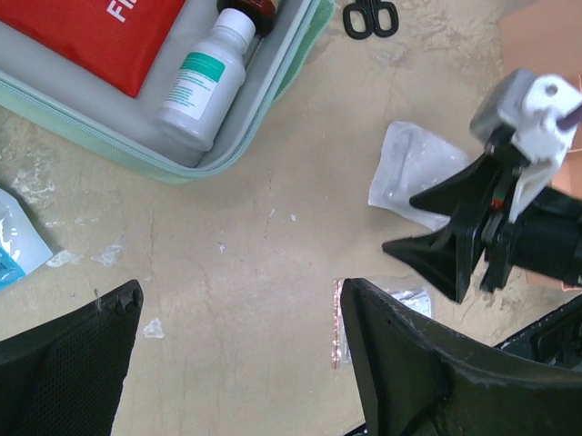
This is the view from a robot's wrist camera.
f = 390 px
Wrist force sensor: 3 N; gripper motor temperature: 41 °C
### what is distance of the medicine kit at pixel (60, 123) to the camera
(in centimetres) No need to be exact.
22cm

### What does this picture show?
It shows a worn, light-coloured surface seen from above, with an open container of bottles and a red pouch, some plastic packets, and black robot grippers reaching in.

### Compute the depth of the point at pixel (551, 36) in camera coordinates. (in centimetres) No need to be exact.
42cm

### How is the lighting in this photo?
Fairly even and soft

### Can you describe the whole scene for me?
A pale green container with a grey inside sits at the top left, holding a red pouch with white lettering, a white bottle and a brown bottle. Around it on a scuffed beige surface are plastic packets and a pair of black-handled scissors. Black gripper fingers show along the bottom edge, and another robot gripper reaches in from the right.

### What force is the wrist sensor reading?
The wrist force sensor reads 3 N.

